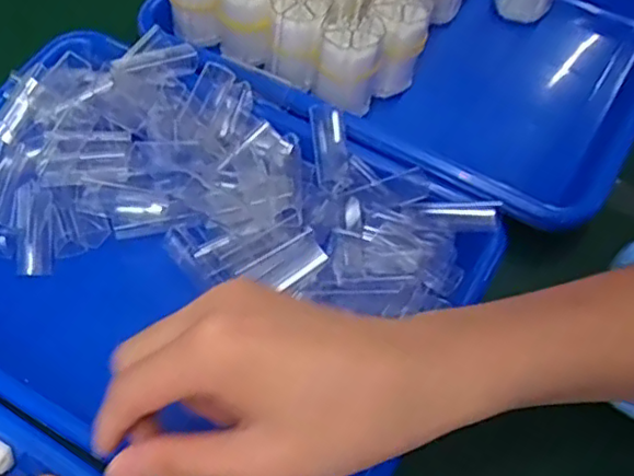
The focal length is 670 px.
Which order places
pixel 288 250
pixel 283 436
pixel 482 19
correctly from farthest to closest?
pixel 482 19
pixel 288 250
pixel 283 436

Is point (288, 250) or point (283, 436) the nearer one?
point (283, 436)

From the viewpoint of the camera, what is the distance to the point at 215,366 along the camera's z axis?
0.232 m

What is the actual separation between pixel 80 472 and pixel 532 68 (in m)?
0.487

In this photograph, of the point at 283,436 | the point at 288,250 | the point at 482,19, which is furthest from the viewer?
the point at 482,19

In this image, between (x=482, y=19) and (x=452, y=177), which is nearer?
(x=452, y=177)

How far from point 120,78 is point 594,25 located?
0.367 meters

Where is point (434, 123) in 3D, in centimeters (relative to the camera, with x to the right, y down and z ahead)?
(9.6, -9.7, 62.6)

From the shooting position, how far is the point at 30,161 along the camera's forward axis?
0.408m

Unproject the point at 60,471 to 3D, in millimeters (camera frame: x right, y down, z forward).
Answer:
(-124, 113, 301)

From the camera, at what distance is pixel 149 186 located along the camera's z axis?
407mm

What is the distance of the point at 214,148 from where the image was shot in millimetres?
413

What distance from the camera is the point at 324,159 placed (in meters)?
0.429

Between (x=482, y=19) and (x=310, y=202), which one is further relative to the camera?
(x=482, y=19)

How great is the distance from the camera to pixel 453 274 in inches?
15.76

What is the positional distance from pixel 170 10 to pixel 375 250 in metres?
0.233

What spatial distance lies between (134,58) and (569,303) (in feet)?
0.990

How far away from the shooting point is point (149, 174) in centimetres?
40.9

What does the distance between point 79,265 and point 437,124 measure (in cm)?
35.6

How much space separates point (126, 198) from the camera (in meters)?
0.405

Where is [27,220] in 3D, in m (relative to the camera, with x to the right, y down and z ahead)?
(-0.178, -0.012, 0.395)

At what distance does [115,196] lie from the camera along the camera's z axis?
405 millimetres

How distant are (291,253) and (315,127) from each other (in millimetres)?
91
